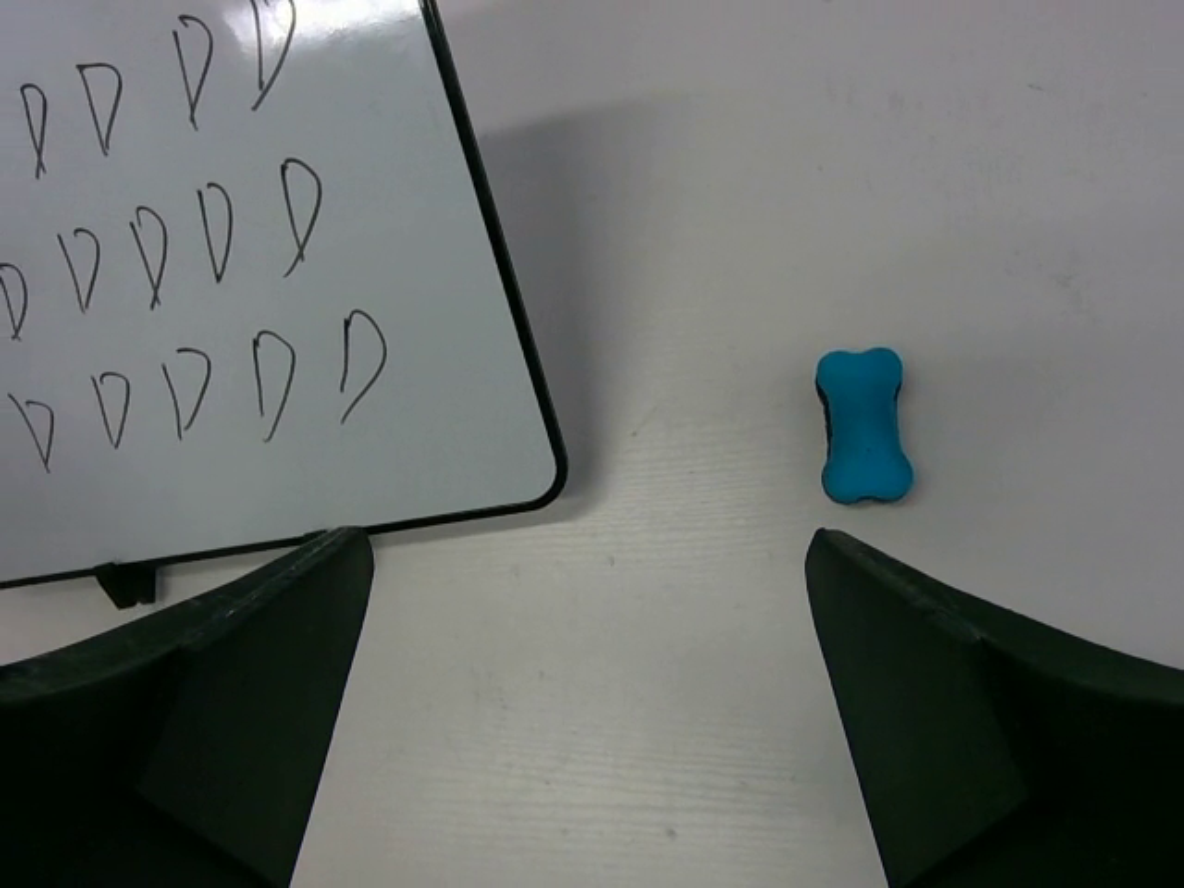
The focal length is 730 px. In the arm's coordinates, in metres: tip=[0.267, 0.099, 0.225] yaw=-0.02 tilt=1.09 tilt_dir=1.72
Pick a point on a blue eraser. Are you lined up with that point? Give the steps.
Blue eraser: pixel (870, 467)
Going straight down, the gripper lands at: (722, 563)
Offset right in the picture ≈ 0.069 m
Offset up in the picture ≈ 0.041 m
Picture right, in the arm's axes = (cos(yaw), sin(yaw)) = (cos(-0.02), sin(-0.02)) = (1.000, -0.020)
Picture up, in the arm's axes = (-sin(yaw), cos(yaw)) = (0.020, 1.000)
Move = offset right · picture right + offset up · picture up = 0.069 · (1.000, -0.020) + 0.041 · (0.020, 1.000) = (0.070, 0.040) m
Goal = tip + move = (0.267, 0.099) + (0.070, 0.040) = (0.337, 0.139) m
Length of the move = √(0.070² + 0.040²) = 0.081 m
Lined up (within 0.02 m)? 0.081 ≥ 0.02, so no
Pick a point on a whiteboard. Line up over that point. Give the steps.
Whiteboard: pixel (265, 337)
Going straight down, the gripper lands at: (722, 563)
Offset right in the picture ≈ -0.205 m
Offset up in the picture ≈ 0.108 m
Picture right, in the arm's axes = (cos(yaw), sin(yaw)) = (cos(-0.02), sin(-0.02)) = (1.000, -0.020)
Picture up, in the arm's axes = (-sin(yaw), cos(yaw)) = (0.020, 1.000)
Move = offset right · picture right + offset up · picture up = -0.205 · (1.000, -0.020) + 0.108 · (0.020, 1.000) = (-0.203, 0.112) m
Goal = tip + move = (0.267, 0.099) + (-0.203, 0.112) = (0.064, 0.211) m
Length of the move = √((-0.203)² + 0.112²) = 0.232 m
Lined up before the move (within 0.02 m)? 0.232 ≥ 0.02, so no
